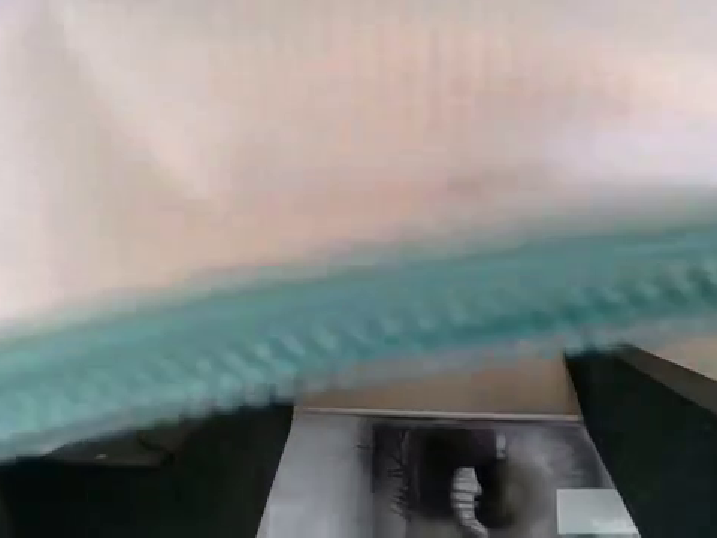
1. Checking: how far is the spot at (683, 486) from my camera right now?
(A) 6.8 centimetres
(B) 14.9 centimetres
A
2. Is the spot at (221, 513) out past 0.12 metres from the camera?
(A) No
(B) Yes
A
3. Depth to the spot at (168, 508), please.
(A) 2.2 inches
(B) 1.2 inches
A
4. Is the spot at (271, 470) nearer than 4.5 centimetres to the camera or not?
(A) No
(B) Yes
A
